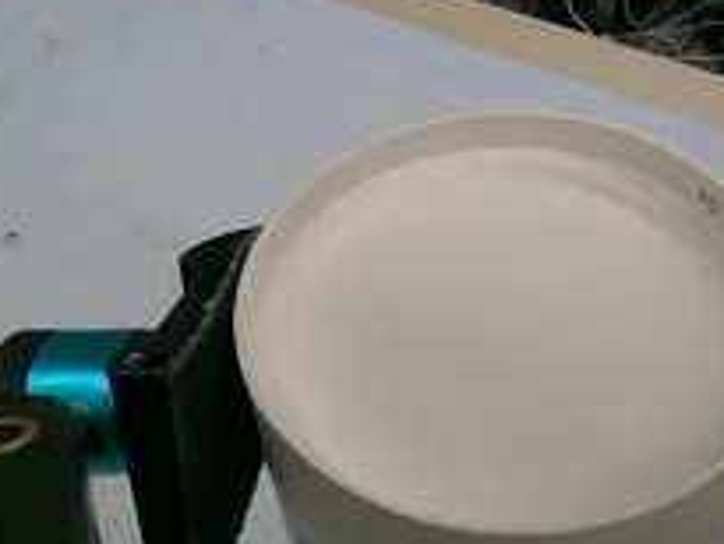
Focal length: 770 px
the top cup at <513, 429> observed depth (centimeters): 7
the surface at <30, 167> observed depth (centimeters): 42
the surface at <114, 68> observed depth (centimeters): 48
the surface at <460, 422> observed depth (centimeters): 8
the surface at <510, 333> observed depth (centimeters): 8
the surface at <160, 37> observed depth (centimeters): 50
